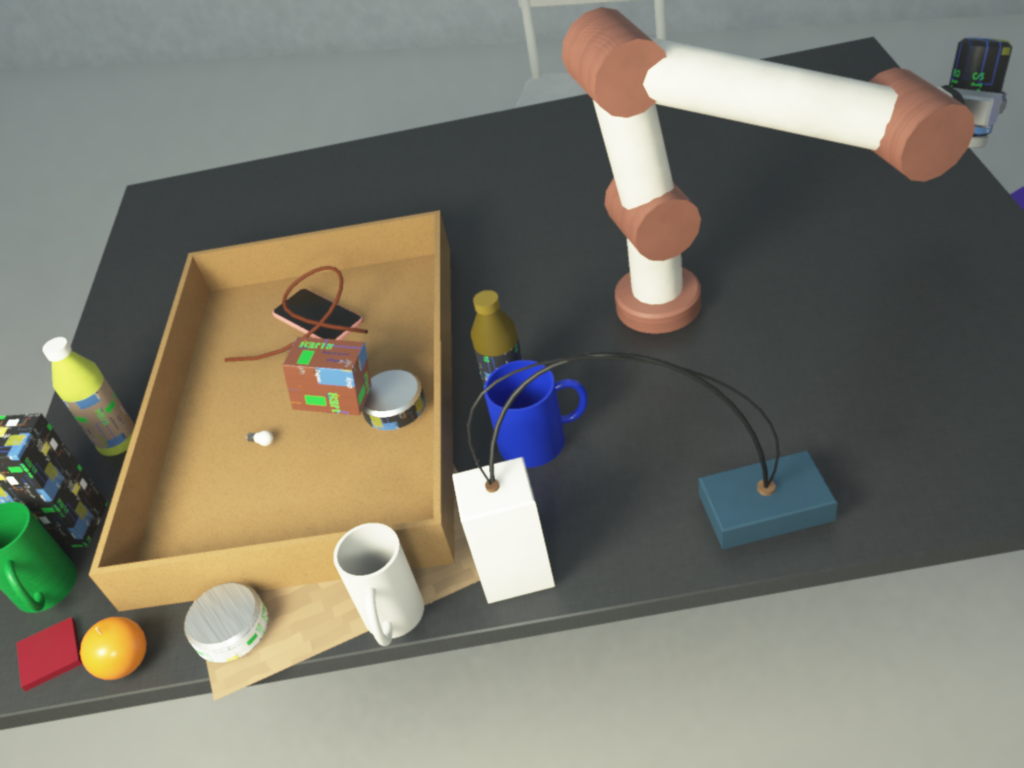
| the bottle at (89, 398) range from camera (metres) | 1.2 |
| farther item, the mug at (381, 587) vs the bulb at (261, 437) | bulb |
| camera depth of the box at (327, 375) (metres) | 1.2 |
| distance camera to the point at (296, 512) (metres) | 1.2 |
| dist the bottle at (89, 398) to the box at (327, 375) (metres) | 0.3 |
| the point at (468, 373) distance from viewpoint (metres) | 1.3 |
